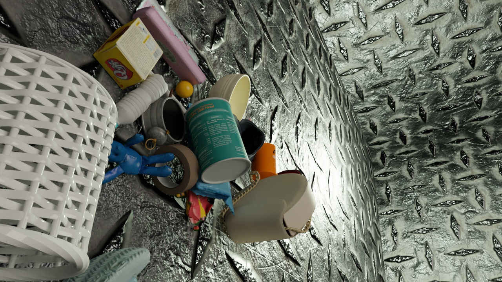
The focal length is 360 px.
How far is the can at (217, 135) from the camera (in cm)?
72.4
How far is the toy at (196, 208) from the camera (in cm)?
75.8
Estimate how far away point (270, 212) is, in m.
0.823
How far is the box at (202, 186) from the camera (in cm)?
82.4
